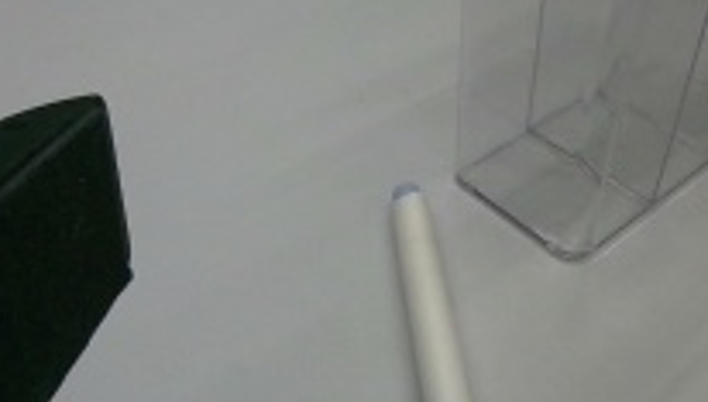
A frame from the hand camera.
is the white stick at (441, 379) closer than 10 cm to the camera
no
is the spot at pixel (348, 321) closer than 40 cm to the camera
yes
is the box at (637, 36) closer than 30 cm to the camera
yes
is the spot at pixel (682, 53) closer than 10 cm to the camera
no
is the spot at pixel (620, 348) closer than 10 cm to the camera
no
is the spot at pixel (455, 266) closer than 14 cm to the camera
no
